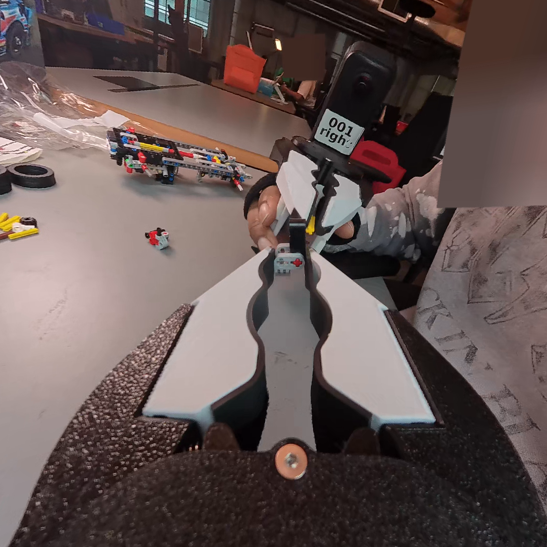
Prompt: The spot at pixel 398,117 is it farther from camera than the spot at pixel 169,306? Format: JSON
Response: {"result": true}

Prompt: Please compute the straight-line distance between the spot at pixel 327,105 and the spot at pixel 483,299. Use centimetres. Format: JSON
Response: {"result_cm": 22.1}

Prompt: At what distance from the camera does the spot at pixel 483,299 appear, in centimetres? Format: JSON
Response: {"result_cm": 23.7}

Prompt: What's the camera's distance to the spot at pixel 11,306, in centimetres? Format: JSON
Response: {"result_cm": 22.4}

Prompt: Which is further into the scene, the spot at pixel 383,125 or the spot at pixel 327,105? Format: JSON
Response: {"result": "spot at pixel 383,125"}

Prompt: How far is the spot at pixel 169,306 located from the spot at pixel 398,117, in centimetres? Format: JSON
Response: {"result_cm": 491.5}

